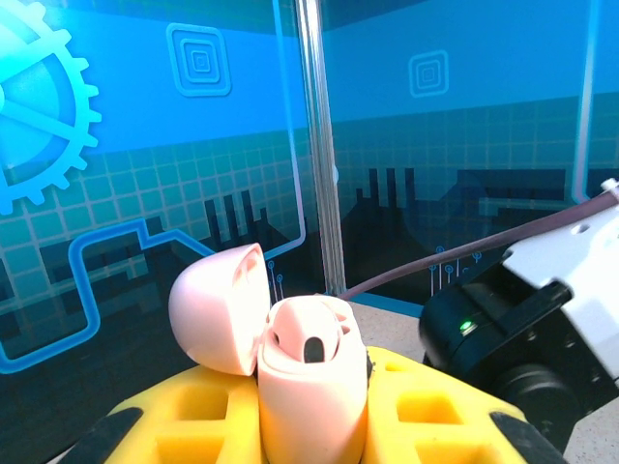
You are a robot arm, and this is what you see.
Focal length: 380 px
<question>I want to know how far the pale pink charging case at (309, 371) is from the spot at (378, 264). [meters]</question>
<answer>0.85 meters</answer>
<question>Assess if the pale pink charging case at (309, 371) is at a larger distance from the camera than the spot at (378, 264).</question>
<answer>nope</answer>
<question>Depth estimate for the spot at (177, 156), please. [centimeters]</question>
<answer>64 centimeters</answer>
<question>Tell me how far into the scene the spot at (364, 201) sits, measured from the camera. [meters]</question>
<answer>0.87 meters</answer>
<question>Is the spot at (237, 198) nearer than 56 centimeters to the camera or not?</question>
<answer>nope</answer>
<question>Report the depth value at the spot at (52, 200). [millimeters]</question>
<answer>505 millimeters</answer>
